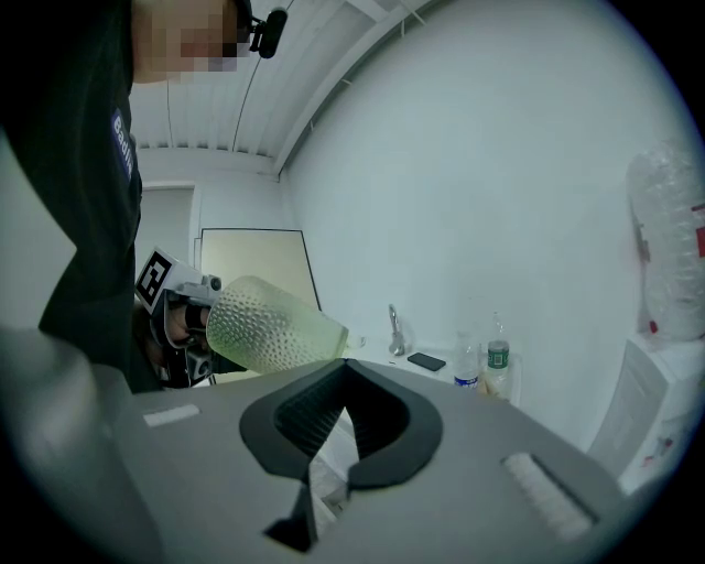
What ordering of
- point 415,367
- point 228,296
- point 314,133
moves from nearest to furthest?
1. point 228,296
2. point 415,367
3. point 314,133

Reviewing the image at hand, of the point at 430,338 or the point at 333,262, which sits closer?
the point at 430,338

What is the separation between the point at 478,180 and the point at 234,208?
1984mm

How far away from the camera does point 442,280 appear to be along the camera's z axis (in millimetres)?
637

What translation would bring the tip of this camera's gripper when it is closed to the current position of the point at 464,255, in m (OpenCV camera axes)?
(0.439, -0.141, 0.454)

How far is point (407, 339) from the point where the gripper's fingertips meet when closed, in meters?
0.783

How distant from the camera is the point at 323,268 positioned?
52.29 inches

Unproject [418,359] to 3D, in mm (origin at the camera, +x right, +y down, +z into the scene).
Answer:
(285, 347, 638)

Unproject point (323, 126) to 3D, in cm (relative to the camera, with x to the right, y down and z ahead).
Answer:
(-25.2, -138.3, 119.0)

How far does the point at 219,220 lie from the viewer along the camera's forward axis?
134.5 centimetres

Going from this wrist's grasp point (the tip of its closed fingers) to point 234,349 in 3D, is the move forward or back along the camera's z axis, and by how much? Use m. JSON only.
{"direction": "back", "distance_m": 0.019}

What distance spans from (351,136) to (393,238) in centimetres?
83.0

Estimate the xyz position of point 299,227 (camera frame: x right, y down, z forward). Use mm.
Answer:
(-529, -517, 1616)

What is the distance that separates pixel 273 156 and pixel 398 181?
6.306ft

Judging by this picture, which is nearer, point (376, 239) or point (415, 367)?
point (415, 367)

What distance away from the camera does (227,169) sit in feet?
4.781

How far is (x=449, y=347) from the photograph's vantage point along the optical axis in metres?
0.613

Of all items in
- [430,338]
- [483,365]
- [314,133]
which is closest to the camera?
[483,365]

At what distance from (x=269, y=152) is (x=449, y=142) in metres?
2.083

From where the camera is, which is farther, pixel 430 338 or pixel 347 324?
pixel 347 324

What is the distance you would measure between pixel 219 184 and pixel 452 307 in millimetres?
2306

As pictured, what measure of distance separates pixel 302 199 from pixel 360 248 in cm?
98.4

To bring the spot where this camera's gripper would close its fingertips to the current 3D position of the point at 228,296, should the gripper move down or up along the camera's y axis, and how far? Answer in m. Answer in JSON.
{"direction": "up", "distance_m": 0.041}

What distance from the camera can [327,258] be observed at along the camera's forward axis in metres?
1.270

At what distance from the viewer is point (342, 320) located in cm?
119.4

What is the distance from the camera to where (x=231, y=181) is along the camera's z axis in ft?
4.858

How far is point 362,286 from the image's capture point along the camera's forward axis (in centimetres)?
100.4
